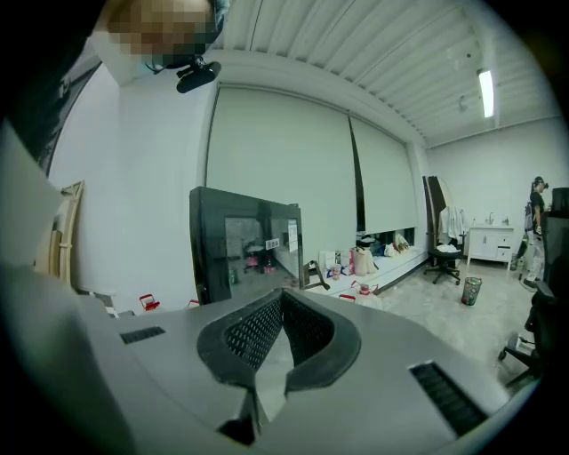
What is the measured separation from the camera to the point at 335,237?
4.667ft

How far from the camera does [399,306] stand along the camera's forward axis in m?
1.131

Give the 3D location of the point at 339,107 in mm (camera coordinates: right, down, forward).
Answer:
(785, -1683, 1491)

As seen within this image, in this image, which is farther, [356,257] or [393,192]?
[393,192]

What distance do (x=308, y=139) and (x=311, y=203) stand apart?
2.407ft

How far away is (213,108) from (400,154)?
3.159m

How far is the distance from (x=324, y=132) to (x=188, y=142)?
147.3cm

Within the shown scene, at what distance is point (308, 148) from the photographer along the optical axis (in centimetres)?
135.1

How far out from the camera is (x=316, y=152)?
137.6cm

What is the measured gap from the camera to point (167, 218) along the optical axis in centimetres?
81.8

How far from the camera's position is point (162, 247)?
2.618 ft

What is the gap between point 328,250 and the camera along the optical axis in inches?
54.82

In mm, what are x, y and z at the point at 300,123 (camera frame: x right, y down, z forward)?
(189, -1179, 1334)

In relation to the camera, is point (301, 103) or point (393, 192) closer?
point (301, 103)

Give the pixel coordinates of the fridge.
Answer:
[245, 249]

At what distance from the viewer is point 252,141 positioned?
117.0cm

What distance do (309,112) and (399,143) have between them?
215.6 cm

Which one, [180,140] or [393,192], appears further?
[393,192]
